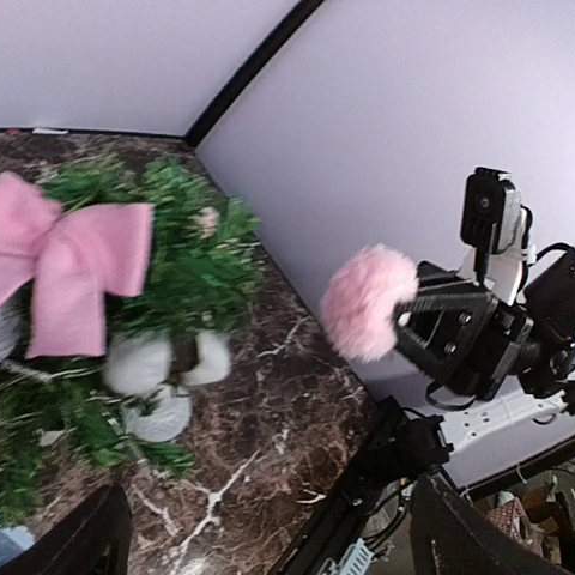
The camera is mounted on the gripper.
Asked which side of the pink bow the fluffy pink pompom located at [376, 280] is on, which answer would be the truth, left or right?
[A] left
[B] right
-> B
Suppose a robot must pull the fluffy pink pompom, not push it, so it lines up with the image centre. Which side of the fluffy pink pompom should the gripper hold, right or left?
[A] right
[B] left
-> B
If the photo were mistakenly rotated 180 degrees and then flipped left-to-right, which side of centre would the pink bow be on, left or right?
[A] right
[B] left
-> B
